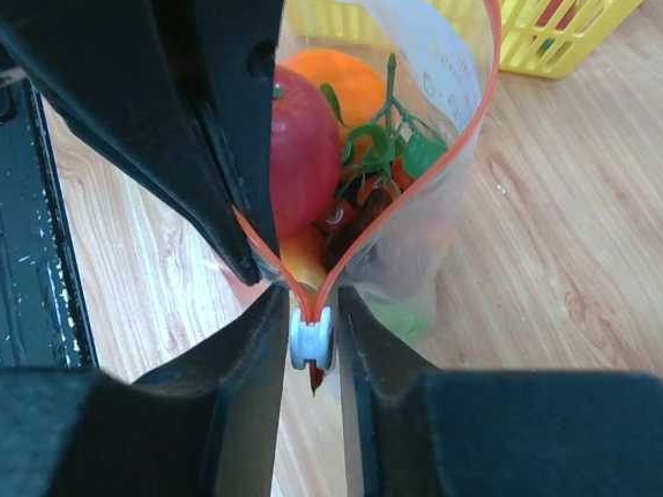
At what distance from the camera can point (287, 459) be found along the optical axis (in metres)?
0.323

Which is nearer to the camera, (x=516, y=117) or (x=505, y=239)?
(x=505, y=239)

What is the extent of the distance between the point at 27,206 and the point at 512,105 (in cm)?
43.4

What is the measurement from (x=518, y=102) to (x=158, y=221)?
1.085 ft

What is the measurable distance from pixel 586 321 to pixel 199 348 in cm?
33.7

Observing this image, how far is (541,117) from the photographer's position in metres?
0.392

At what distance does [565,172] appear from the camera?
0.376m

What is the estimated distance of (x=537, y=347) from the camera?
13.34 inches

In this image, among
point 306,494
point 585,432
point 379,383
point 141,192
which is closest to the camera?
point 585,432

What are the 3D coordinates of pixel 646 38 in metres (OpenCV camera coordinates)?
(0.295, -0.196, 0.410)

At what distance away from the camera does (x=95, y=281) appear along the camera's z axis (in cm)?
36.3

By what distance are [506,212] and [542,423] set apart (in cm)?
36.4

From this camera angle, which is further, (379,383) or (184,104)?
(184,104)

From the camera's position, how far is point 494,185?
14.77 inches

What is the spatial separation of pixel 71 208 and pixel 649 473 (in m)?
0.430

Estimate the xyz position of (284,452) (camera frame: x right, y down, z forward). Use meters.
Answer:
(-0.033, 0.145, 0.324)

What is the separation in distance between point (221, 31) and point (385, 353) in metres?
0.068

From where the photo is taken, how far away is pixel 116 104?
78 millimetres

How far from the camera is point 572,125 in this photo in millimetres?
389

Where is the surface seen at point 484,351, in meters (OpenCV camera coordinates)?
(0.115, 0.078, 0.339)

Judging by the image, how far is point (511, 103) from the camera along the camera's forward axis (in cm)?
39.6

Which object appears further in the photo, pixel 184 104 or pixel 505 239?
pixel 505 239

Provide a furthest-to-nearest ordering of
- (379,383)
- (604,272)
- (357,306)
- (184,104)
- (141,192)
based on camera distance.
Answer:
(141,192) > (604,272) > (357,306) > (184,104) > (379,383)
